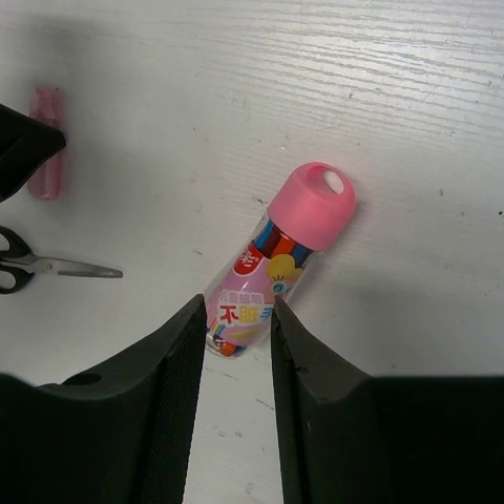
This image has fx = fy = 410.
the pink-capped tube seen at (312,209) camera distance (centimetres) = 22.1
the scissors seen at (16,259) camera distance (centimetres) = 36.2
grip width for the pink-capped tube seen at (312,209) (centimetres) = 3.8
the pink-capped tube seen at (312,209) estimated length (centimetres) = 13.6
